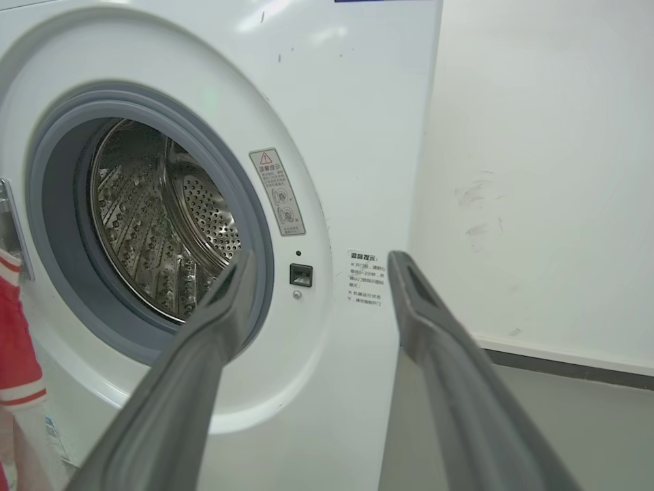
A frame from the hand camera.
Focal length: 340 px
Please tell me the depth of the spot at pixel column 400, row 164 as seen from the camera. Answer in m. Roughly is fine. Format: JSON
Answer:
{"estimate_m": 0.25}
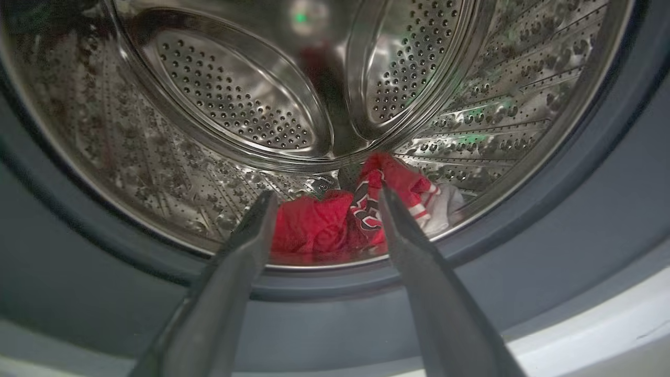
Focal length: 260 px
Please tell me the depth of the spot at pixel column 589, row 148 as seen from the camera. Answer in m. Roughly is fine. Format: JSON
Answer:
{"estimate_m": 0.17}
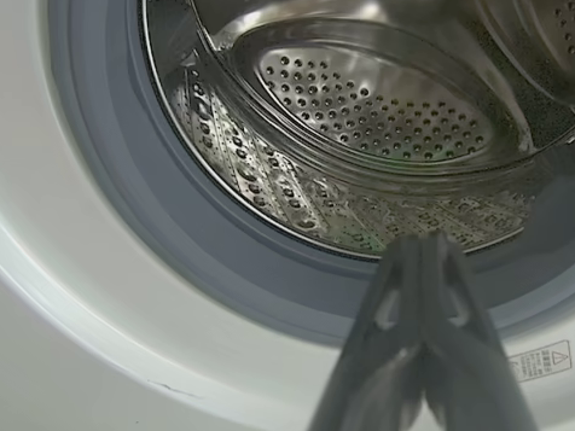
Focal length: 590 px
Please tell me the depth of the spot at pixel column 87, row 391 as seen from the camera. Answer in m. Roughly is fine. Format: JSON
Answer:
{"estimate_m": 0.45}
